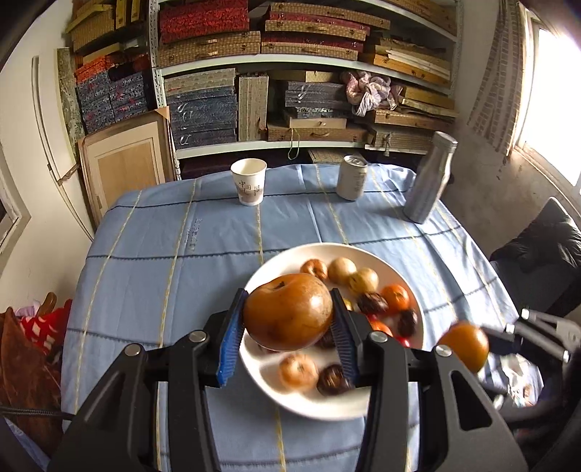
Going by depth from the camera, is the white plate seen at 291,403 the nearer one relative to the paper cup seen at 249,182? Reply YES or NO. YES
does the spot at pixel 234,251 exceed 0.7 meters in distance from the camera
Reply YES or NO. NO
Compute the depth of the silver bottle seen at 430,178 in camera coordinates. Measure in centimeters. 38.2
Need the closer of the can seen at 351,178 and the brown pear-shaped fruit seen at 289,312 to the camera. brown pear-shaped fruit
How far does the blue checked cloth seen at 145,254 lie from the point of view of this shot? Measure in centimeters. 36.1
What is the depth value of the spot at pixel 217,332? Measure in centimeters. 8.2
